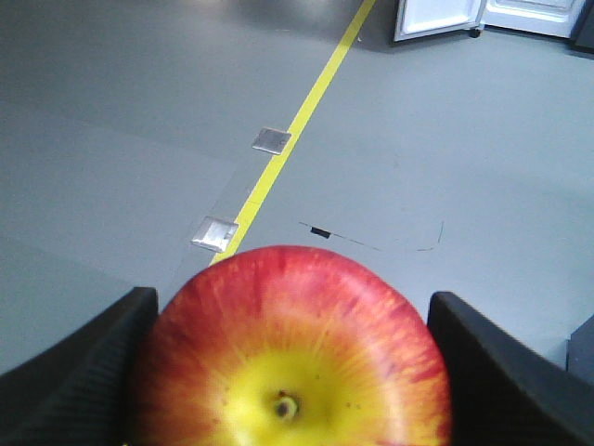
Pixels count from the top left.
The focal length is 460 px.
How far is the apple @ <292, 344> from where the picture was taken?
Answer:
100 millimetres
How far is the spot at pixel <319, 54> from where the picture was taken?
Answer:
1968 millimetres
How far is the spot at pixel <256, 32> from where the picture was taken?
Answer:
2099 millimetres
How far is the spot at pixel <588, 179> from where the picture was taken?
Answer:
1474 millimetres
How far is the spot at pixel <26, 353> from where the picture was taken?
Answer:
1243 millimetres
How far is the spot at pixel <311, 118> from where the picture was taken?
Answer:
1733 millimetres
